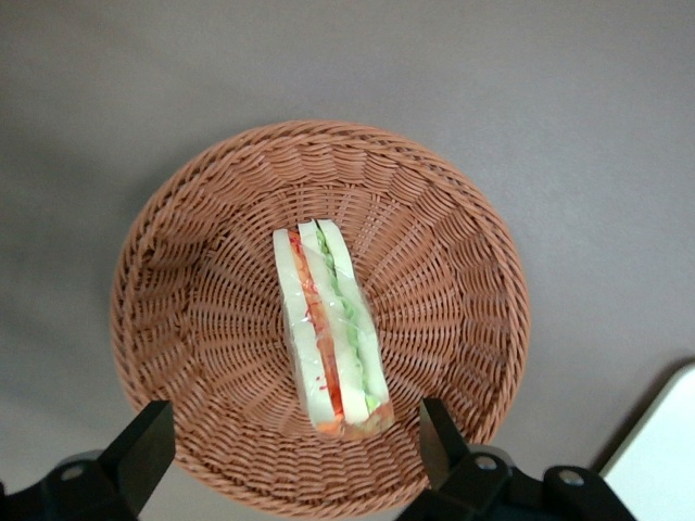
[request] Which is the far one, pixel <180, 275> or pixel <616, 422>?
A. pixel <616, 422>
B. pixel <180, 275>
[reply] A
[request] Estimate the distance from the camera to pixel <345, 206>.
A. 0.173 m
B. 0.313 m
[reply] B
[request] Estimate the true distance between pixel <388, 343> and pixel <269, 109>.
A. 0.199 m
B. 0.091 m
[reply] A
[request] For this image, determine the depth of pixel <388, 343>.
A. 0.330 m
B. 0.990 m
C. 1.714 m
D. 0.572 m
[reply] A
